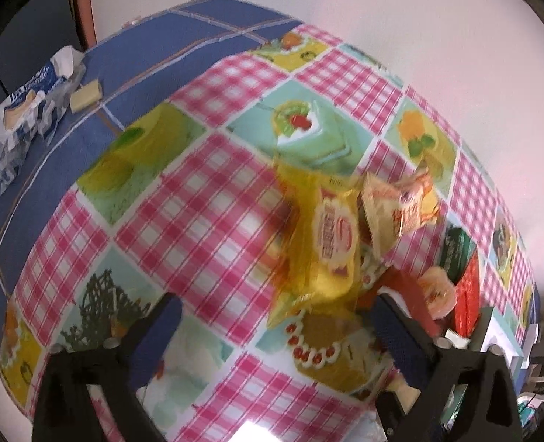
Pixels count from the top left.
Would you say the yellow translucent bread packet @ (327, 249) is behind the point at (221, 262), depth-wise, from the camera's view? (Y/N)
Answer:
N
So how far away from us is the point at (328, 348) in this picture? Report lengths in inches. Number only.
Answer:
5.8
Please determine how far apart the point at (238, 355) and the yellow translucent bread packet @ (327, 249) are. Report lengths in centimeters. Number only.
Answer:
9.4
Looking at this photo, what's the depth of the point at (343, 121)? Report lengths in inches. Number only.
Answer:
8.7
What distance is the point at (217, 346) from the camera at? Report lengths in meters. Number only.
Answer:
0.134
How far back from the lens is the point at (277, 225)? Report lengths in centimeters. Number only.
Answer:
17.0
